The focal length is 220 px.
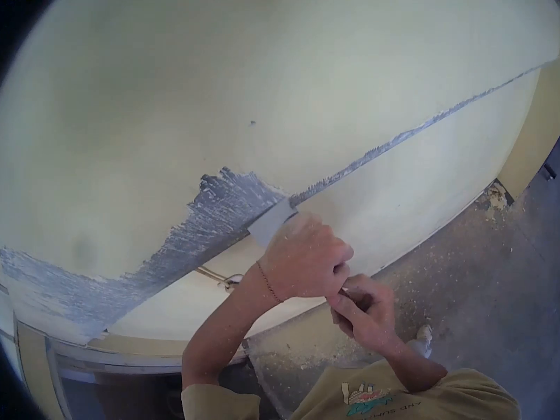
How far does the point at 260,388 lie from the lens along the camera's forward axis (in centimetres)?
127.7

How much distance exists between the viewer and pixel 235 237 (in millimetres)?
282

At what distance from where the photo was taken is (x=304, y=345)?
4.202ft

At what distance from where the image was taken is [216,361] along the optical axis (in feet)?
0.800

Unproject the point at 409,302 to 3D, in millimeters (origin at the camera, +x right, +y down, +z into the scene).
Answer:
(809, 593, 1100)

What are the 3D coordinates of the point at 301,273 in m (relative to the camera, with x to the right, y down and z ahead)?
(0.021, 0.064, 0.212)

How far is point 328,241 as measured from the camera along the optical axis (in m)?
0.211

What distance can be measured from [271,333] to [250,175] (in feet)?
4.938

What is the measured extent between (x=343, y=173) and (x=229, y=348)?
0.919 ft

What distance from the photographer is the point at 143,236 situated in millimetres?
224

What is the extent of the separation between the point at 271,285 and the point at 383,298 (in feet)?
0.454

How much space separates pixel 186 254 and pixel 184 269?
4.4 cm

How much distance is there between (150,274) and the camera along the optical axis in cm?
27.8

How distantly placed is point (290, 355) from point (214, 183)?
1.545 metres

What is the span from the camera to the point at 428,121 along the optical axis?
0.760 ft

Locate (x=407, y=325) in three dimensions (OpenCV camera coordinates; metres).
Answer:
(0.792, 0.748, 1.058)

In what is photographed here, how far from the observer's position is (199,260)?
291 millimetres
